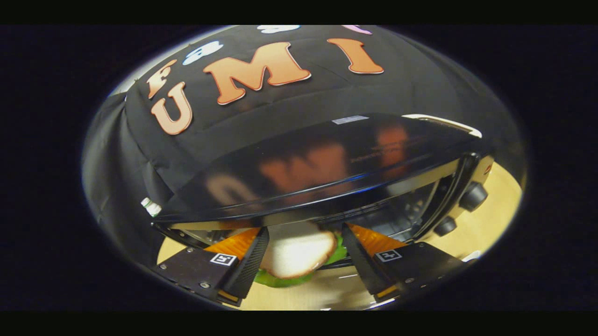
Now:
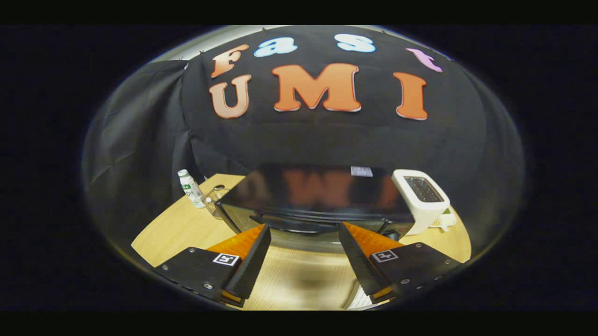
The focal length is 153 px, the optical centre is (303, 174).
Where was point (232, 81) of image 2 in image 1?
[169, 94]
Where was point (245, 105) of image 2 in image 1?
[188, 112]
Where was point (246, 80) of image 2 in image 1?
[181, 87]
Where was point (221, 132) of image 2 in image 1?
[180, 151]
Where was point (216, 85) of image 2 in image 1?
[155, 104]
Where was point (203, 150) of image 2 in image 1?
[173, 177]
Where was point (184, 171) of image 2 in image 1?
[153, 203]
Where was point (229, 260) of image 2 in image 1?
on the gripper
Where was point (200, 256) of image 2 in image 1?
on the gripper
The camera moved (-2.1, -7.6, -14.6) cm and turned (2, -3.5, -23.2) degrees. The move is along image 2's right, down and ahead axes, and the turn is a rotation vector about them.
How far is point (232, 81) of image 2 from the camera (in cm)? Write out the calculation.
In image 1: (169, 94)
Lens distortion: too large to triangulate
Estimated depth ≈ 61.6 cm
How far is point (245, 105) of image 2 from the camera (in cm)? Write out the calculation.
In image 1: (188, 112)
Lens distortion: too large to triangulate
Estimated depth ≈ 68.0 cm
